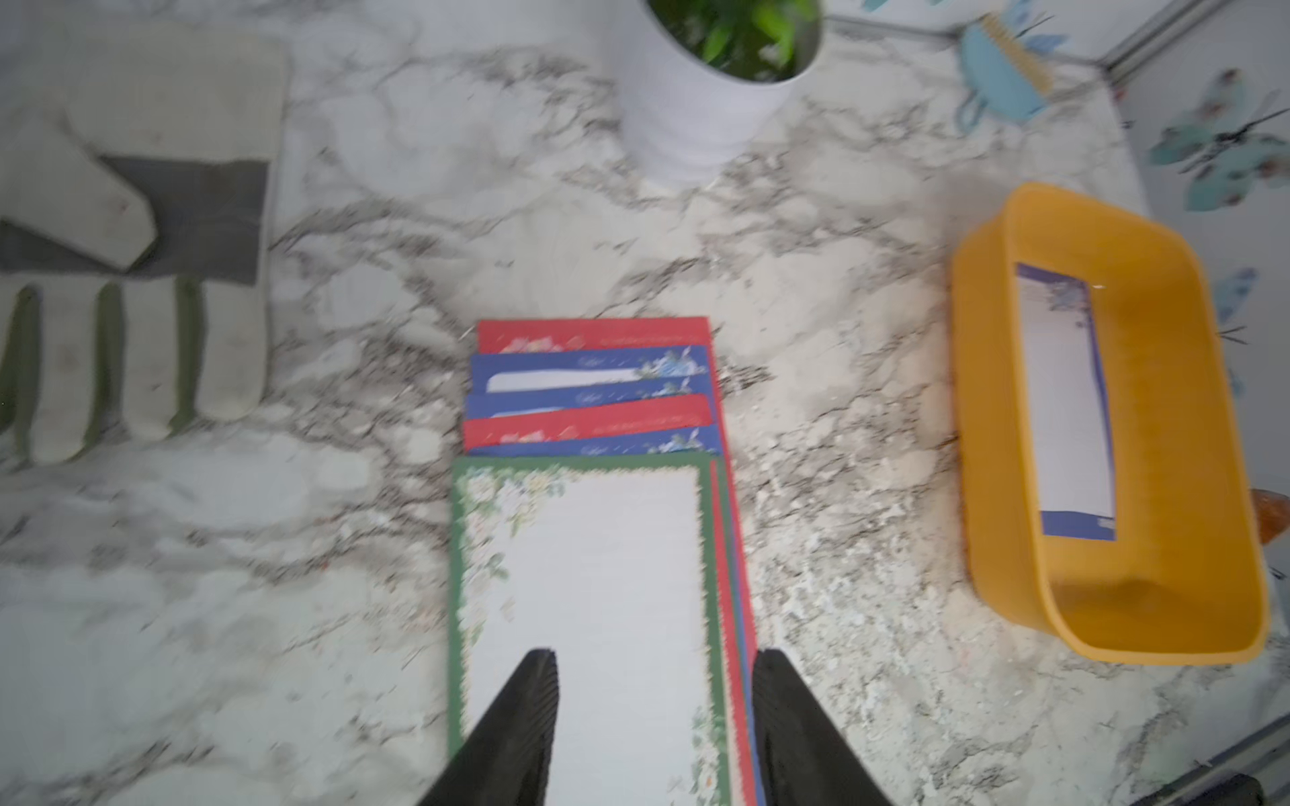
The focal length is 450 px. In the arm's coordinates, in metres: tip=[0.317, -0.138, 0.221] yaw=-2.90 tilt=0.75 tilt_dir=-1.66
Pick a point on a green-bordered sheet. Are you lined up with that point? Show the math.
Green-bordered sheet: pixel (593, 571)
Spot straight below the gripper: (558, 571)
Offset right in the image ≈ 0.021 m
Offset up in the image ≈ -0.001 m
Image right, in the arm's axes = (cos(yaw), sin(yaw)) = (cos(-2.90), sin(-2.90)) = (-0.971, -0.239)
Image up, in the arm's axes = (-sin(yaw), cos(yaw)) = (0.239, -0.971)
Move = offset right × image right + offset up × image up = 0.021 × (-0.971, -0.239) + (-0.001) × (0.239, -0.971) = (-0.021, -0.004) m
New position = tip + move = (0.317, -0.138) + (-0.021, -0.004) = (0.296, -0.142) m
Length of the move = √((-0.021)² + (-0.004)²) = 0.021 m
Lined up (within 0.02 m)? 0.021 ≥ 0.02, so no
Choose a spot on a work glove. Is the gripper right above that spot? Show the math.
Work glove: pixel (133, 299)
Spot straight below the gripper: (558, 571)
Offset right in the image ≈ -0.237 m
Offset up in the image ≈ 0.142 m
Image right, in the arm's axes = (cos(yaw), sin(yaw)) = (cos(-2.90), sin(-2.90)) = (-0.971, -0.239)
Image up, in the arm's axes = (-sin(yaw), cos(yaw)) = (0.239, -0.971)
Move = offset right × image right + offset up × image up = -0.237 × (-0.971, -0.239) + 0.142 × (0.239, -0.971) = (0.264, -0.081) m
New position = tip + move = (0.317, -0.138) + (0.264, -0.081) = (0.581, -0.219) m
Length of the move = √(0.264² + (-0.081)²) = 0.276 m
Lined up (within 0.02 m)? 0.276 ≥ 0.02, so no
